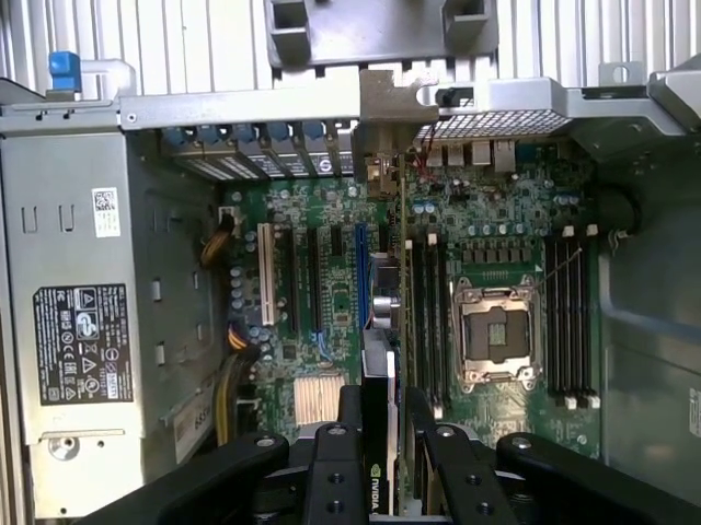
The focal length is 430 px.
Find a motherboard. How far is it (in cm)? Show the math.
Position in the image: (497, 295)
Endpoints: (228, 306), (596, 299)
Size in pixels = √((596 - 228)² + (306 - 299)²) = 368 px
True size ≈ 31.9 cm
Distance = focal length · true size / size in pixels = 430 · 31.9 / 368 = 37.3 cm
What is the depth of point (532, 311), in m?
0.374
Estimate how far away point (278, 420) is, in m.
0.380
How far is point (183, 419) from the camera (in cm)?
28.9
